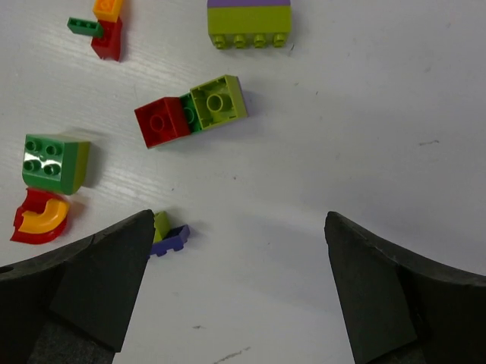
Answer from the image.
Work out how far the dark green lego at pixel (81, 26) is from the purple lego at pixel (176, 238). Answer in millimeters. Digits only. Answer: 186
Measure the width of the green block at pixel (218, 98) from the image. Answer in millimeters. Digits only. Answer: 36
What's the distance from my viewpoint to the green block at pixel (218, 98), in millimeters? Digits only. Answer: 221
